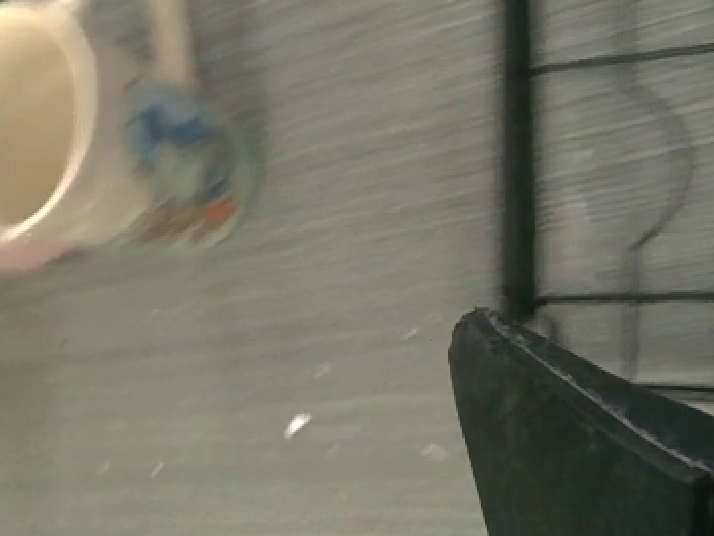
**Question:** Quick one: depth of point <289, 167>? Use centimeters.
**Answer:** 42 centimeters

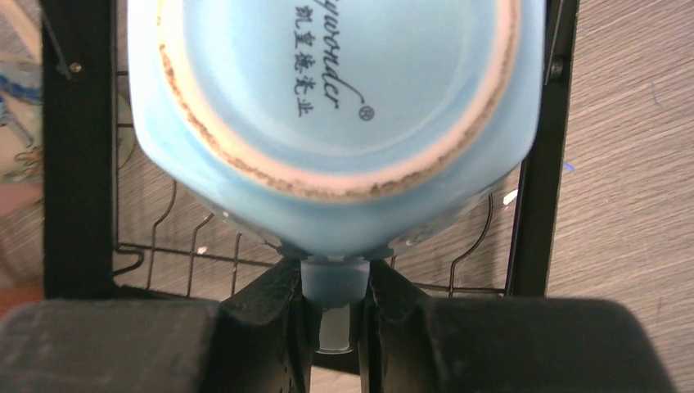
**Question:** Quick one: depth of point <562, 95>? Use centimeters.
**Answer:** 15 centimeters

